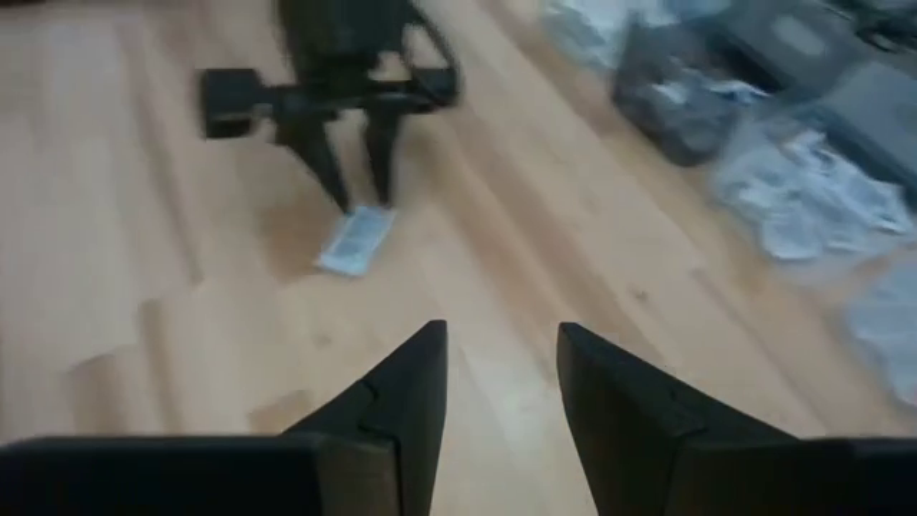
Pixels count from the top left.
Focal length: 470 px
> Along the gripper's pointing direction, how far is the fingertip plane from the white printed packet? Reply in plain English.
The remaining forward travel before the fingers are even with the white printed packet is 224 mm.
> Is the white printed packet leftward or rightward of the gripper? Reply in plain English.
The white printed packet is positioned to the gripper's left.
